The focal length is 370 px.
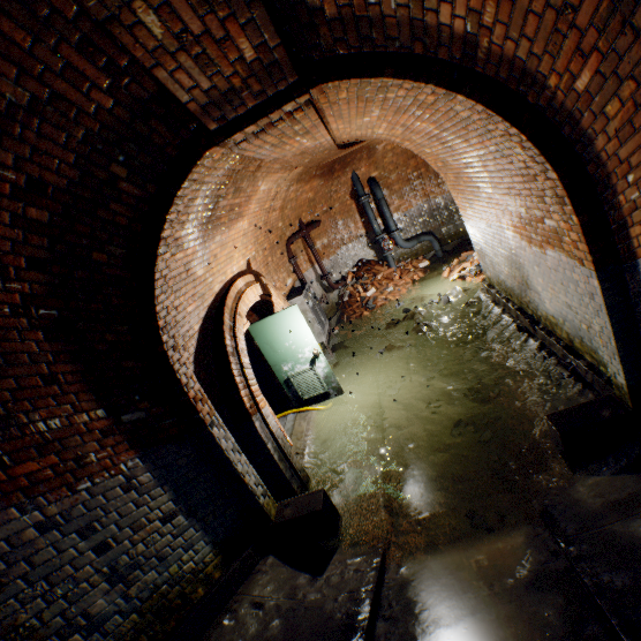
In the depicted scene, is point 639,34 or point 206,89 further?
point 206,89

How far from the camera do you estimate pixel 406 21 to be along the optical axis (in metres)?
2.47

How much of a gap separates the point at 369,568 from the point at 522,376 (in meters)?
3.75

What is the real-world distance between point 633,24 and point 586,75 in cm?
42

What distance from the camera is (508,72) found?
8.60ft

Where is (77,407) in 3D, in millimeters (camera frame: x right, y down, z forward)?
(-1947, 700, 3013)

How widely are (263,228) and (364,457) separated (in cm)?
524

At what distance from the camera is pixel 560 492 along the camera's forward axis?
3.70m

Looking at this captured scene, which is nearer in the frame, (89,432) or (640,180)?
(640,180)

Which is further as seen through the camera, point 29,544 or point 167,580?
point 167,580

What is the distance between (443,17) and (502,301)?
19.6 feet

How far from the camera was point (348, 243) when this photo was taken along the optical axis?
1243cm

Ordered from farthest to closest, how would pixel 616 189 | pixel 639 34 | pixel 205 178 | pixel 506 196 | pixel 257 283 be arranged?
pixel 257 283, pixel 506 196, pixel 205 178, pixel 616 189, pixel 639 34

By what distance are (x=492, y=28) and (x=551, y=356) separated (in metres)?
4.63

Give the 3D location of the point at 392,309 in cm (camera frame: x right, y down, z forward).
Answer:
(216, -33, 1092)

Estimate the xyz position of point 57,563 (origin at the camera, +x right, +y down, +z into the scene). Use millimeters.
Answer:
(-1750, 1616, 2489)

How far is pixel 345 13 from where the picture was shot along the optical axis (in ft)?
8.03

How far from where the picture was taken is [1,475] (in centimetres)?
239

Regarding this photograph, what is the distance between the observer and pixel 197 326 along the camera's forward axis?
4927 mm

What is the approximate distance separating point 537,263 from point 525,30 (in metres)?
3.37

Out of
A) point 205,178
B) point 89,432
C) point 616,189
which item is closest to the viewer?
point 616,189

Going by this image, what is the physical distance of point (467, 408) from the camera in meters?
6.08

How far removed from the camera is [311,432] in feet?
22.3
